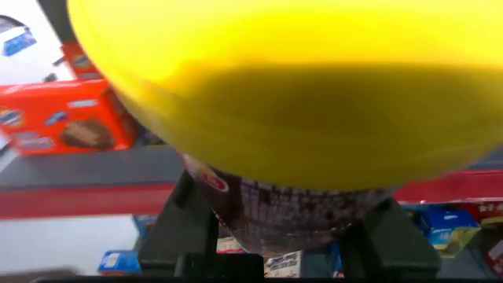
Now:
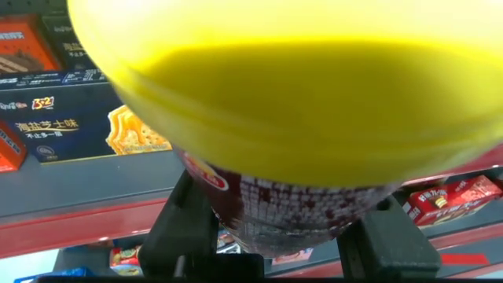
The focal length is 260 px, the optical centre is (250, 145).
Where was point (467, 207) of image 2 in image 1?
out of view
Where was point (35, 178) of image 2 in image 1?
[149, 152]
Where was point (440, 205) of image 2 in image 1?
out of view
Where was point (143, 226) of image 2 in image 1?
hidden
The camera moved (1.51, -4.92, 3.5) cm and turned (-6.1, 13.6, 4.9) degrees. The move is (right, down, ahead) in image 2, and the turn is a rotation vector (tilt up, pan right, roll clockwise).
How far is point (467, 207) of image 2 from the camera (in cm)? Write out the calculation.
Match in image 1: out of view, so can't triangulate
Depth by eye ≈ 68.9 cm
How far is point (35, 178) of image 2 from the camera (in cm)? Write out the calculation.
Match in image 1: (149, 152)
Lens distortion: small
Corrected for the turn = (149, 152) rotated by (6.1, -13.6, -4.9) degrees = (69, 136)
Shift in y = 136 − 178 = -42 px
Pixels from centre = 136 − 145 = -9 px
Depth = (focal length × move down − pixels from centre × move ahead) ÷ shift = (260 × (-4.92) − (-9) × 3.5) ÷ (-42) = (-1279.2 − (-31.5)) ÷ (-42) = -1247.7 ÷ (-42) = 29.7 cm
